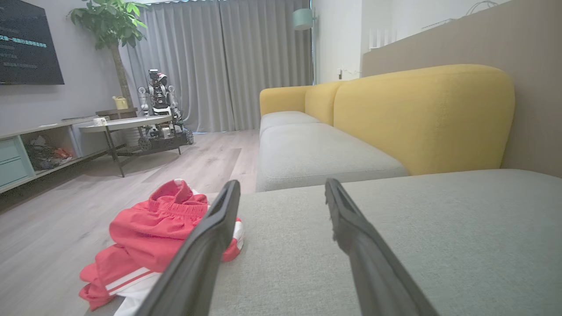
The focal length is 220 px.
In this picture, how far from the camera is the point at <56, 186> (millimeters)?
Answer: About 1783 millimeters from the camera.
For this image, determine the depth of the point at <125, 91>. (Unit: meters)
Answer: That's 2.998 meters.
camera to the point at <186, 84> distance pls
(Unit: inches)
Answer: Roughly 146.8 inches from the viewpoint.
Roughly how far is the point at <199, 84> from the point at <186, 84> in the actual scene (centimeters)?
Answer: Best guess: 21.5 centimeters.
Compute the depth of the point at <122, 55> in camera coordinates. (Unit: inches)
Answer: 125.9 inches from the camera.
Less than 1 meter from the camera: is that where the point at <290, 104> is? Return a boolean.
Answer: false
